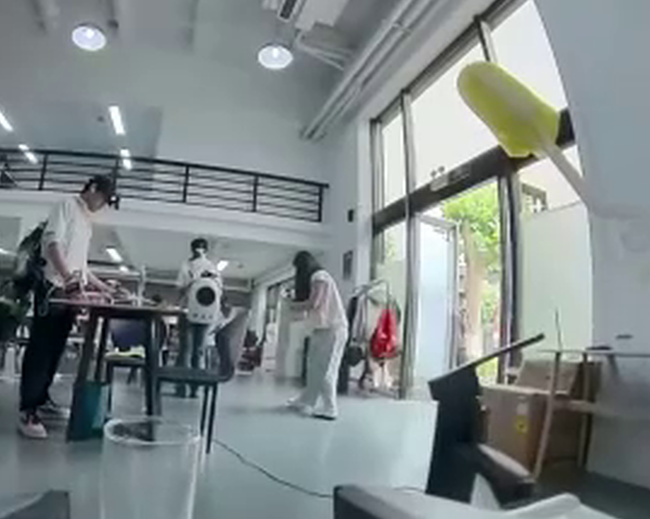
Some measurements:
Q: Along the viewing direction, how far away is pixel (141, 112)?
(a) 604 centimetres
(b) 396 centimetres
A: a
Q: Which of pixel (136, 225) or pixel (242, 95) is the shorter distance from the camera?
(a) pixel (136, 225)
(b) pixel (242, 95)
A: a
Q: For this image, determine the depth of pixel (382, 105).
(a) 286 centimetres
(b) 564 centimetres
(c) 2194 centimetres
(d) 1112 centimetres
A: b
Q: Any idea how far pixel (242, 95) is from pixel (457, 18)?
(a) 598 centimetres
(b) 247 centimetres
(c) 159 centimetres
(d) 384 centimetres
A: d
Q: How far are pixel (141, 112) and pixel (259, 76) from each other?
(a) 355 centimetres
(b) 231 centimetres
A: b
Q: camera to pixel (457, 18) distance pls
(a) 207 centimetres
(b) 403 centimetres
(c) 783 centimetres
(d) 106 centimetres
A: b
Q: Please report the distance between the lens and pixel (259, 76).
(a) 350 centimetres
(b) 660 centimetres
A: b
Q: What's the distance to pixel (175, 146) from the camera position?
(a) 395 centimetres
(b) 587 centimetres
A: b
